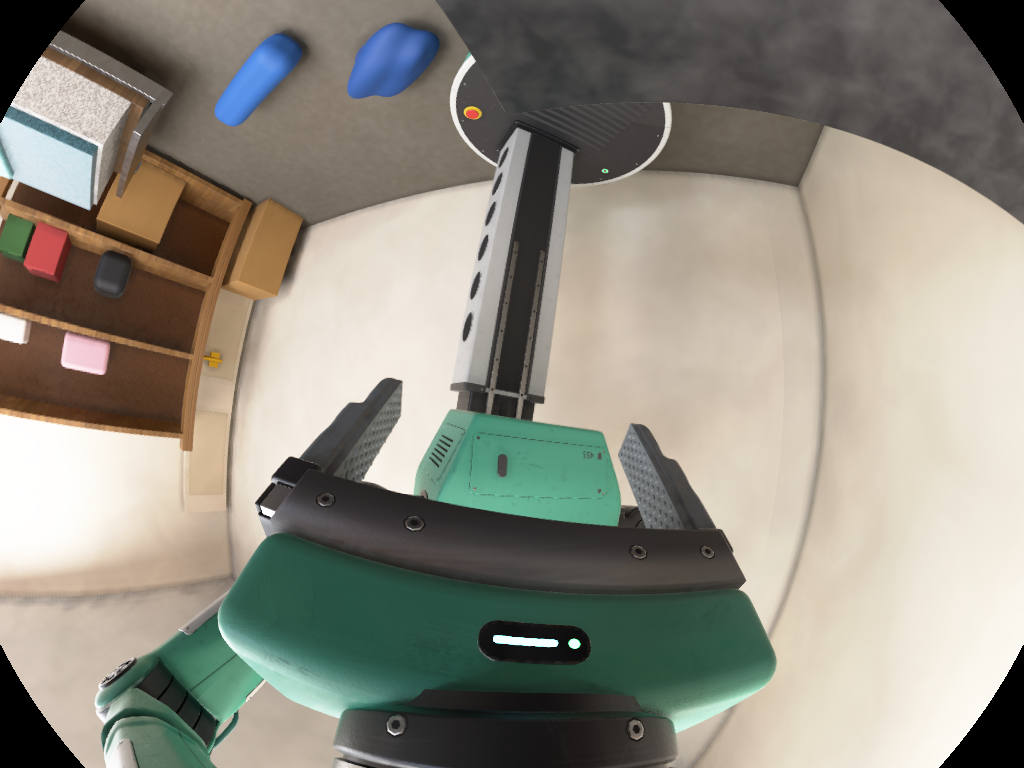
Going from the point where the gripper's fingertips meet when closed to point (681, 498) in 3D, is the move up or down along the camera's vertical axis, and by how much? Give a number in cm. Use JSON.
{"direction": "down", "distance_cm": 2.4}

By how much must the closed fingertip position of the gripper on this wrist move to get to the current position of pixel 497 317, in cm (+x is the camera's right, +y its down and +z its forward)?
(-3.1, -15.2, 52.8)

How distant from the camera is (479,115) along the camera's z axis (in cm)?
71.2

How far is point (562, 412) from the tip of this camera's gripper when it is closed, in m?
0.965

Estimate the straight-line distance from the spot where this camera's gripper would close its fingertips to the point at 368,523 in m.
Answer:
0.106

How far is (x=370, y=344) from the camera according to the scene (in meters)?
1.469

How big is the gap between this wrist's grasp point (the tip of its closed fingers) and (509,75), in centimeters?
27.3

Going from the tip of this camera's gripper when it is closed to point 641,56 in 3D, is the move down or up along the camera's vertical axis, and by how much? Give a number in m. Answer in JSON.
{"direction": "up", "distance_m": 0.259}

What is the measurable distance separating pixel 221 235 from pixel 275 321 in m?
0.781

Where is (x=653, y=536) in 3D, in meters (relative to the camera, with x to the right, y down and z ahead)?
(0.035, 0.038, 0.075)

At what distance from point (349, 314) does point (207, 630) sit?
1.592 m

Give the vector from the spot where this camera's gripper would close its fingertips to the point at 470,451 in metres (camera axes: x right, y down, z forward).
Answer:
(-0.058, 0.074, 0.296)

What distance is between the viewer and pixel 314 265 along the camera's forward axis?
69.68 inches

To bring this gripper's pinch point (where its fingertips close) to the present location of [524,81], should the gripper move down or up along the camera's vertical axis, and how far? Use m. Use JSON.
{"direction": "up", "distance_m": 0.267}

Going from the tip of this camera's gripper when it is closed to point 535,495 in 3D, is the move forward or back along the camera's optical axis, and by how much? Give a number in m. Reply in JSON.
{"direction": "forward", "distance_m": 0.318}

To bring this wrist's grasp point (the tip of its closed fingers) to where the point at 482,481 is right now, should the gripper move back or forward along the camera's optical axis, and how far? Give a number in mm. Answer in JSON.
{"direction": "forward", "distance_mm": 289}

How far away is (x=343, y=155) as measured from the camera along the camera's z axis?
1.202 meters

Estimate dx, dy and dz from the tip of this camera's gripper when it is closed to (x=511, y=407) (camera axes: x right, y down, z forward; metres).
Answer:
(-0.003, 0.031, 0.543)

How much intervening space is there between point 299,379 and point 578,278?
1.519 meters

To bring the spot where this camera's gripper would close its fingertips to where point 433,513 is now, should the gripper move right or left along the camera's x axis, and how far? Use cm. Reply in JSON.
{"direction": "left", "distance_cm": 1.9}
